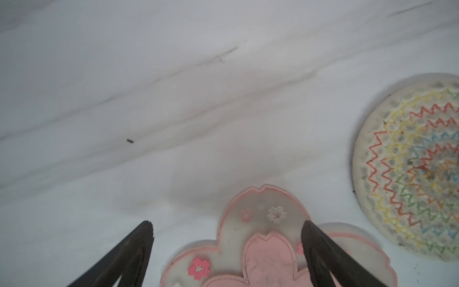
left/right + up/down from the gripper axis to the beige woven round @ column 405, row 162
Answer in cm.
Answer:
You'd move 11.8 centimetres to the right and 2.8 centimetres up.
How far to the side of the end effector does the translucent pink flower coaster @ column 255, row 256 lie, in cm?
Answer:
Around 2.1 centimetres to the right.
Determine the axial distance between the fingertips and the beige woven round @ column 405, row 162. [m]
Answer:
Around 0.025 metres forward.
